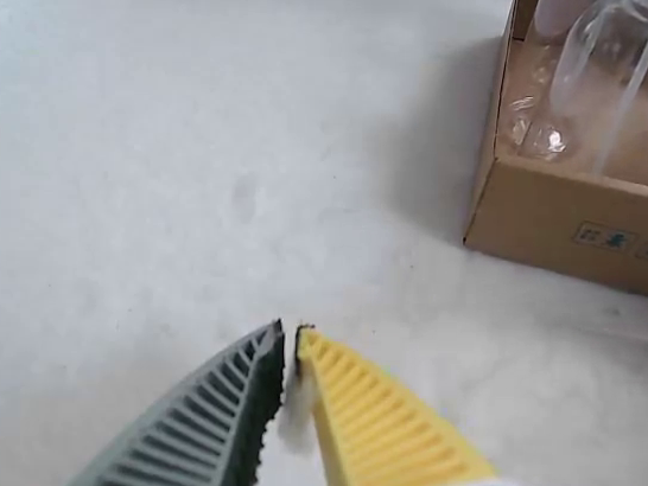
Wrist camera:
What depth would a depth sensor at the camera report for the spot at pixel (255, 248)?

approx. 0.223 metres

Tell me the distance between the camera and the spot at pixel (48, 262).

approx. 0.224 metres

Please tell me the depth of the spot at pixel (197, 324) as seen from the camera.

approx. 0.206 metres

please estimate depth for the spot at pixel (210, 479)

approx. 0.084 metres

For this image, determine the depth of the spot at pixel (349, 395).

approx. 0.107 metres

